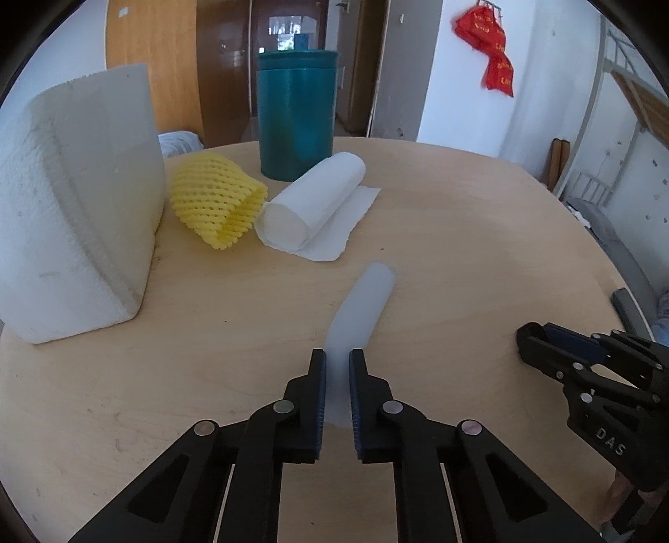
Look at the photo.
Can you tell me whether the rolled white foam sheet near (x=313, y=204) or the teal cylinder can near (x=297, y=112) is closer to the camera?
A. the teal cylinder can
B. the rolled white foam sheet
B.

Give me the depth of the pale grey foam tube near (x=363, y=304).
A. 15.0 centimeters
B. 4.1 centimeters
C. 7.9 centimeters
A.

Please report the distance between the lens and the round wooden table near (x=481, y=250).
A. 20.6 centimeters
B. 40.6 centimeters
A.

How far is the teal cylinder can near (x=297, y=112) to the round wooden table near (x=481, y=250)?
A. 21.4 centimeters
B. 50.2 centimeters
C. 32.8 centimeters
A.

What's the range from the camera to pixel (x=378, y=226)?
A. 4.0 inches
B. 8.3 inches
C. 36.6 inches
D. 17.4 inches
B.

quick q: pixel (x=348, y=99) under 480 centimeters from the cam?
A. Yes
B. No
A.

